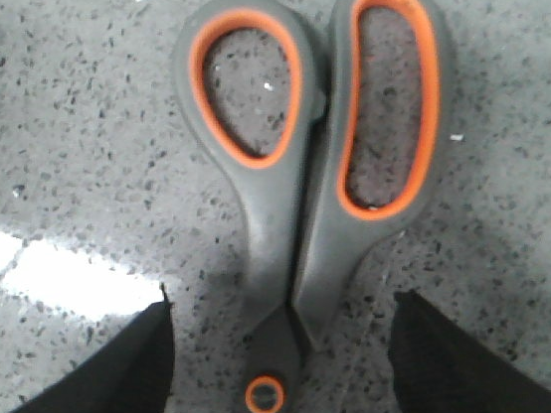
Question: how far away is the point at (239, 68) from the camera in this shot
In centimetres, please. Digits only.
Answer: 14.3

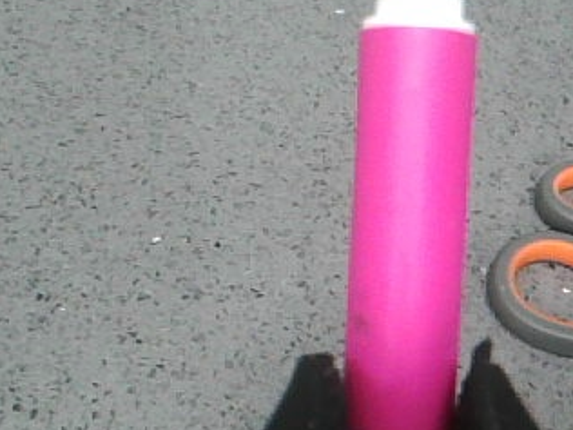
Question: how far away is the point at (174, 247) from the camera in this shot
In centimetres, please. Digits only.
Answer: 29.9

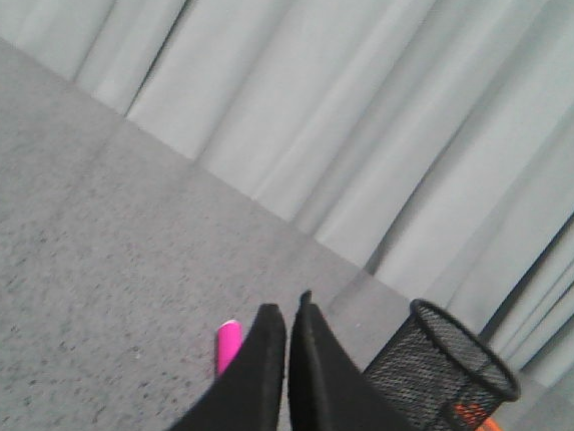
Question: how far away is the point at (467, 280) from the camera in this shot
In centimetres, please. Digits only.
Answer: 80.2

